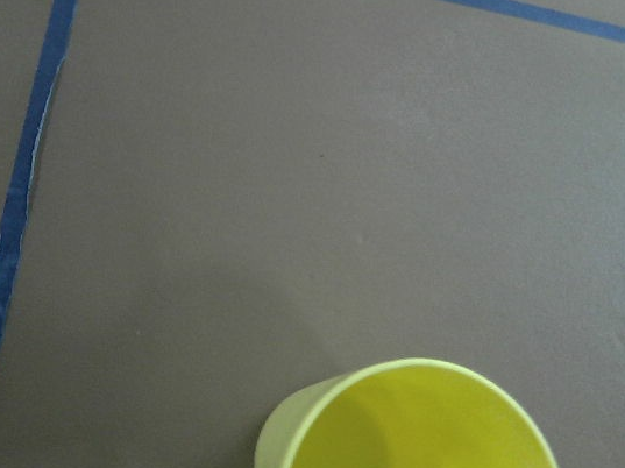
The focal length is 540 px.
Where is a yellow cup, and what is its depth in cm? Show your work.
Location: (418, 429)
Edges: (262, 430), (538, 430)
Span in the image = 538 - 262 = 276 px
True span ~ 9.6 cm
Distance from the camera = focal length * true span / span in the image = 540 * 9.6 / 276 = 18.8 cm
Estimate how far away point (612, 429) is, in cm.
23.9
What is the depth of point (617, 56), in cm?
29.2
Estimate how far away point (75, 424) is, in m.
0.20
